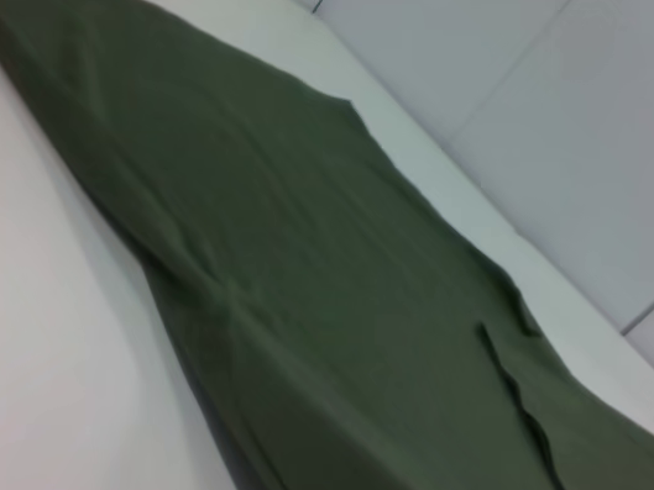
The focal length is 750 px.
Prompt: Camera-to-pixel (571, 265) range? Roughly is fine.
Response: ~1.02 m.

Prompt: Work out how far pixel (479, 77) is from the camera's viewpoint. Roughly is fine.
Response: ~1.14 m.

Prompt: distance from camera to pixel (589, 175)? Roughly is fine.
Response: ~1.02 m.

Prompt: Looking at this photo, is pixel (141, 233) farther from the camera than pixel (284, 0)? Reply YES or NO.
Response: NO.

